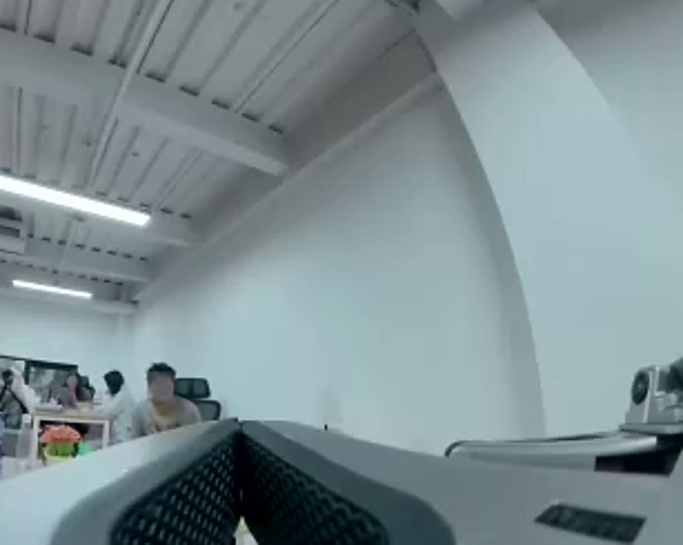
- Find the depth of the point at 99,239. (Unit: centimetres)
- That's 388.5 centimetres.
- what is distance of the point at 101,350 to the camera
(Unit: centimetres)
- The depth is 455.3 centimetres.
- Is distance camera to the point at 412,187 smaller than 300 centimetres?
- yes
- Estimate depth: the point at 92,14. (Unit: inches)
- I'd estimate 49.5 inches.
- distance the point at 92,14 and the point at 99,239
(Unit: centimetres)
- Best guess: 349.5 centimetres.
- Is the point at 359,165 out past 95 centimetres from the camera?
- yes
